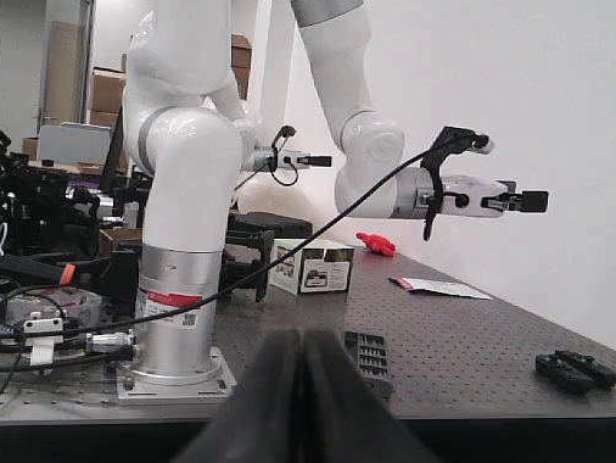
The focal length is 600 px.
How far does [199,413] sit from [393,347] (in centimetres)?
39.6

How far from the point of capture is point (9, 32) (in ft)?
16.16

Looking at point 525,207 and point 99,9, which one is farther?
point 99,9

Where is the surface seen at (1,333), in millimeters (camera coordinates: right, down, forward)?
(-358, 118, 705)

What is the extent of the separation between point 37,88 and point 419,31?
13.907ft

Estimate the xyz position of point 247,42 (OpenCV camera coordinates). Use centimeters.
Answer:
(-41.0, -128.9, 404.0)

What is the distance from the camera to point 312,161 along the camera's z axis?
1.73m

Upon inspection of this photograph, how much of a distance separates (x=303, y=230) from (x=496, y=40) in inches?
34.51

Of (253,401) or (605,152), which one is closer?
(253,401)

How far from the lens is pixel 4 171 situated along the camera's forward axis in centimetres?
108.5

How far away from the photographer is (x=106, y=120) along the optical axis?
4.33 meters

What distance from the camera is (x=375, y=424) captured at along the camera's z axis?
0.08 metres

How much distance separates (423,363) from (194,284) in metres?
0.39

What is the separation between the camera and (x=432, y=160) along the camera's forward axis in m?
0.83

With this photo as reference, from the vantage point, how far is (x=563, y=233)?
4.083ft

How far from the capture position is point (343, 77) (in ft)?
2.60

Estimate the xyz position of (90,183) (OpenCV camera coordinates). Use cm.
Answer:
(-96.9, -21.5, 266.1)

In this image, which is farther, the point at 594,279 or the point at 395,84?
the point at 395,84

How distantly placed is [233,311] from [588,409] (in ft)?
1.79

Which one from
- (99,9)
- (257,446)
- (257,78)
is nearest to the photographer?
(257,446)

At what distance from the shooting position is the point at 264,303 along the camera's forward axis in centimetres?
109.4

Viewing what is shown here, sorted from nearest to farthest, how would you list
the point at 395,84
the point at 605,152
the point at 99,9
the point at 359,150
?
the point at 359,150
the point at 605,152
the point at 395,84
the point at 99,9

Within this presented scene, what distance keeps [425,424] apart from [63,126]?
2.89 meters
